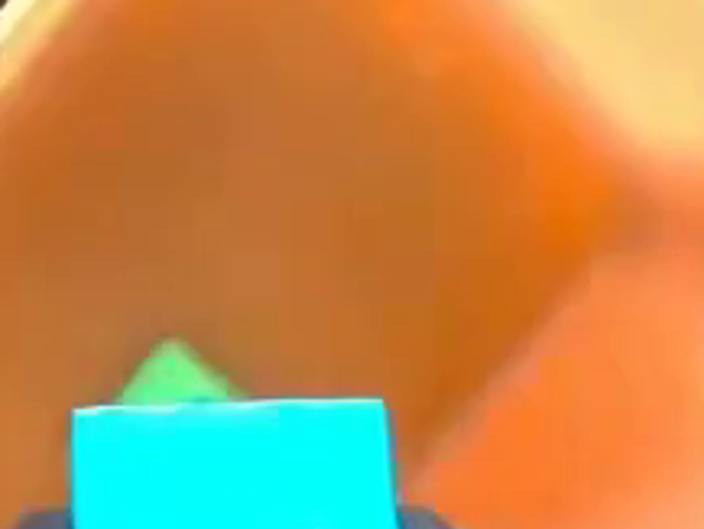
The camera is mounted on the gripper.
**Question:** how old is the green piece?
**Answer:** Can't tell its age from the photo.

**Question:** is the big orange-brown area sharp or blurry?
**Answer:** It's blurry.

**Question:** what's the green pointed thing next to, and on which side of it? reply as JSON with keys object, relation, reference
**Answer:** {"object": "green pointed shape", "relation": "just above, partly hidden by", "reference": "cyan rectangle"}

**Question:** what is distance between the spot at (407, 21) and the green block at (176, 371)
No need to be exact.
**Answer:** 8 cm.

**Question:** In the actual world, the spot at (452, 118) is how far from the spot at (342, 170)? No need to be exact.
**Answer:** 2 cm.

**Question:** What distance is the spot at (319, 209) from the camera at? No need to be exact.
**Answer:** 20 cm.

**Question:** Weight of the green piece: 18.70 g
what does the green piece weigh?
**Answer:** 18.70 g

